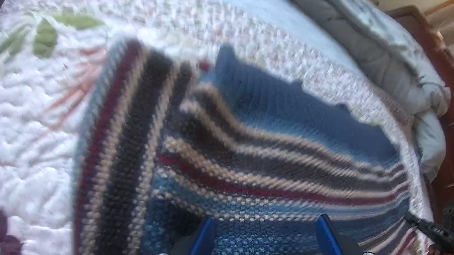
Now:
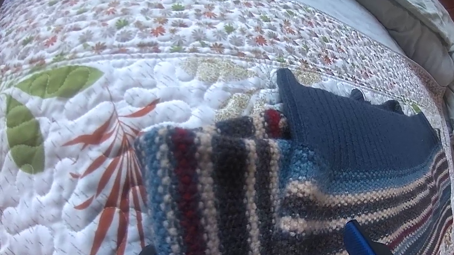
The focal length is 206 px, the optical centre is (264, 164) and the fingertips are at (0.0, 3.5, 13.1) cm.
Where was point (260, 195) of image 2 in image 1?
[174, 96]
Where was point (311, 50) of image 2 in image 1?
[262, 49]
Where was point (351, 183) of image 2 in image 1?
[267, 124]
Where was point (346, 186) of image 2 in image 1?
[259, 123]
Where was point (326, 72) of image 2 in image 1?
[272, 65]
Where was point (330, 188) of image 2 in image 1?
[237, 113]
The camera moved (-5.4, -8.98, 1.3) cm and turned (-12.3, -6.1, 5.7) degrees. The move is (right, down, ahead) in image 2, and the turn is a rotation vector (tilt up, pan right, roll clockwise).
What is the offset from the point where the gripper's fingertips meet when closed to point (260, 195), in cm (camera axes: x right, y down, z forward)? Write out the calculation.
Match in image 1: (174, 96)
Lens distortion: too large to triangulate
Depth by eye ≈ 10.5 cm
Right of the camera = (x − centre x) × depth ÷ focal length = (260 − 264) × 10.5 ÷ 206 = -0.2 cm
Down from the camera = (y − centre y) × depth ÷ focal length = (195 − 164) × 10.5 ÷ 206 = 1.6 cm
From the fingertips = (right, down, depth) − fingertips = (-0.2, 1.6, 10.5) − (0.0, 3.5, 13.1) = (-0.2, -1.9, -2.6) cm
Between the fingers? no
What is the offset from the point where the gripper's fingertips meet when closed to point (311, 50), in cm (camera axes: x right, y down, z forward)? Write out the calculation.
Match in image 1: (262, 49)
Lens distortion: too large to triangulate
Depth by eye ≈ 22.3 cm
Right of the camera ≈ 5.8 cm
Down from the camera ≈ -14.2 cm
From the fingertips = (right, down, depth) − fingertips = (5.8, -14.2, 22.3) − (0.0, 3.5, 13.1) = (5.8, -17.7, 9.2) cm
Between the fingers? no
